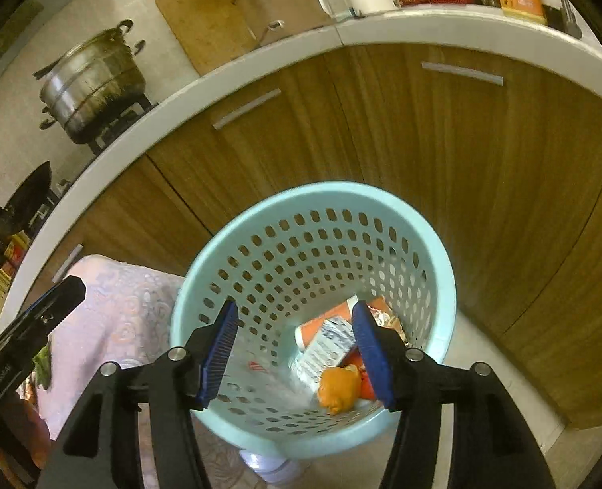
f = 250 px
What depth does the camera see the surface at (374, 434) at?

109 millimeters, roughly.

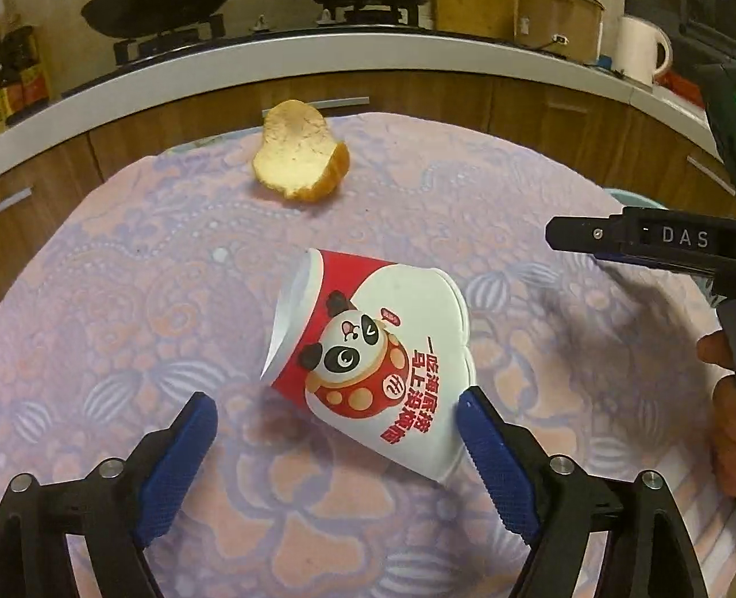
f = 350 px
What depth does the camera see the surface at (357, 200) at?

247 millimeters, roughly.

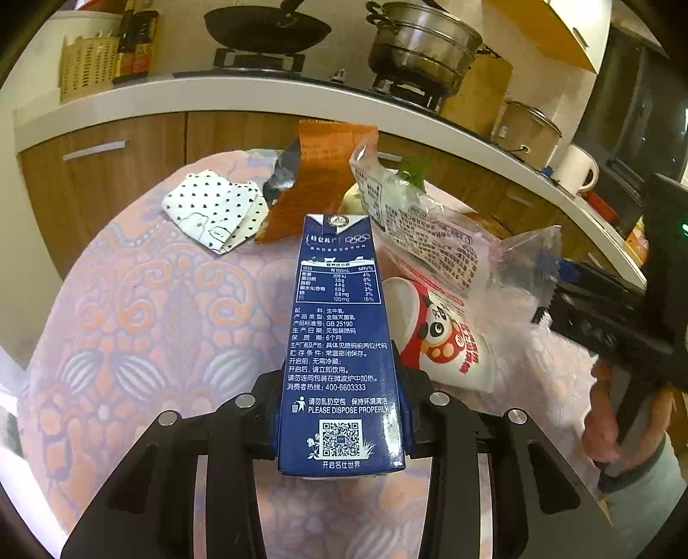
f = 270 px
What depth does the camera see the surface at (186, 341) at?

129 millimeters, roughly.

